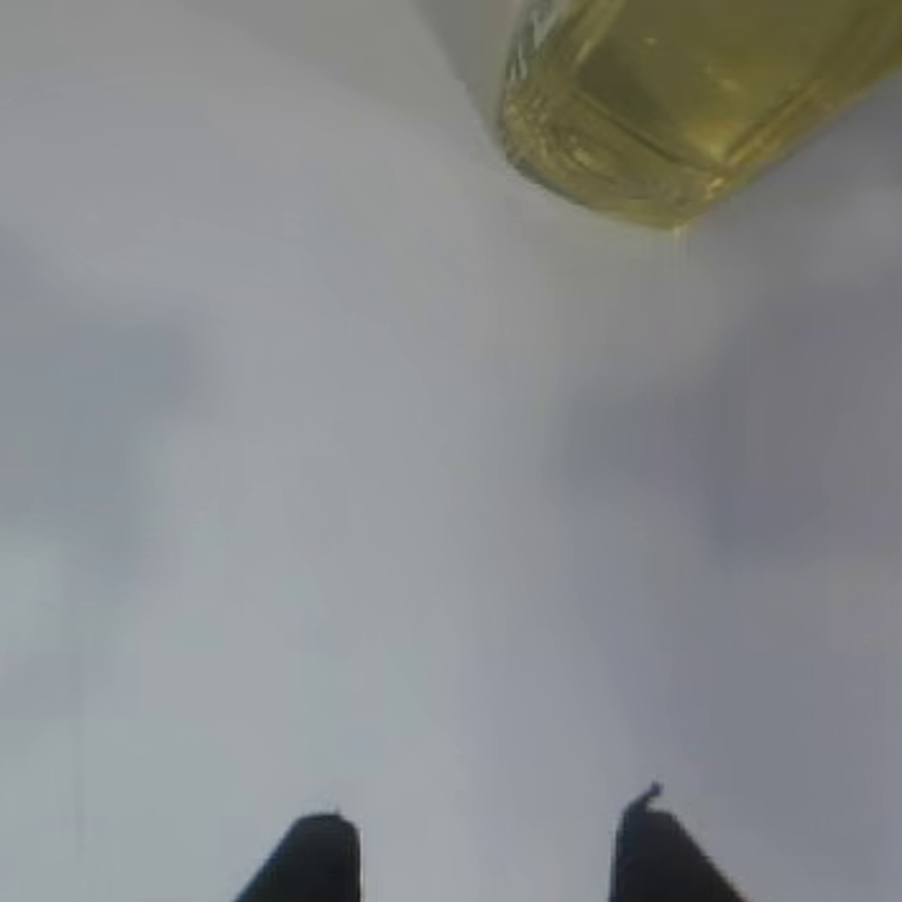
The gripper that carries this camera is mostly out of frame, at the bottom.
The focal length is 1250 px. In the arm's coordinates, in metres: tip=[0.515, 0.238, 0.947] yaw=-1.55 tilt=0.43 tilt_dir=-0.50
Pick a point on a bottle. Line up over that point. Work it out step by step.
Bottle: pixel (709, 85)
Going straight down, the gripper lands at: (307, 705)
Error right in the picture ≈ 0.075 m
Error up in the picture ≈ 0.129 m
Picture right, in the arm's axes = (cos(yaw), sin(yaw)) = (cos(-1.55), sin(-1.55)) = (0.021, -1.000)
Picture up, in the arm's axes = (-sin(yaw), cos(yaw)) = (1.000, 0.021)
Move = error right * picture right + error up * picture up = 0.075 * (0.021, -1.000) + 0.129 * (1.000, 0.021) = (0.131, -0.072) m
Goal = tip + move = (0.515, 0.238) + (0.131, -0.072) = (0.646, 0.166) m
Distance to move = sqrt(0.131^2 + (-0.072)^2) = 0.149 m
Lined up to begin with (within 0.02 m)? 0.149 >= 0.02, so no
